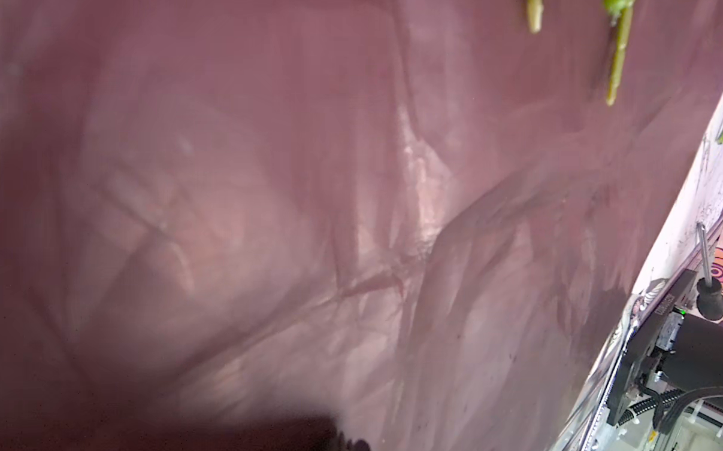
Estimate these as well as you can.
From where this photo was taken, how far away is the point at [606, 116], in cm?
13.5 cm
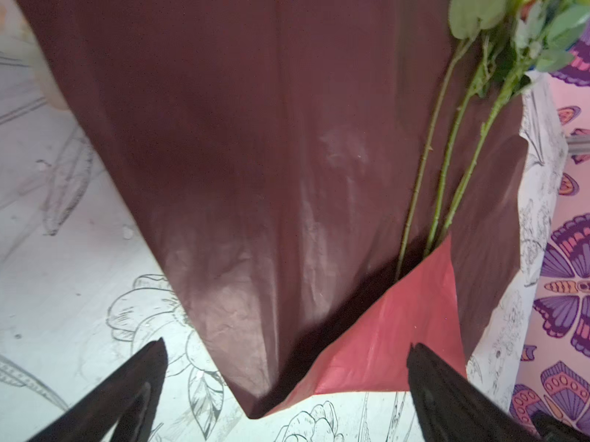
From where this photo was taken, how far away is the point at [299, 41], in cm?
17.5 cm
